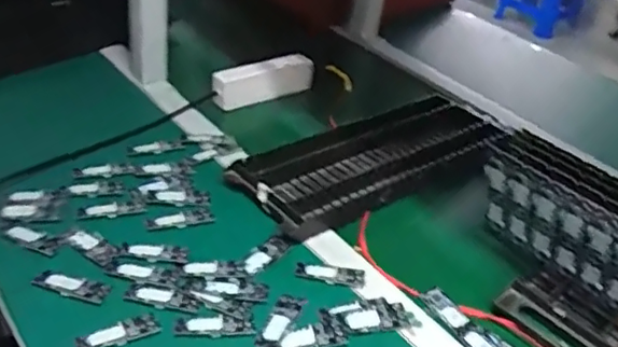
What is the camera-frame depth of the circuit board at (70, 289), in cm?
60.9
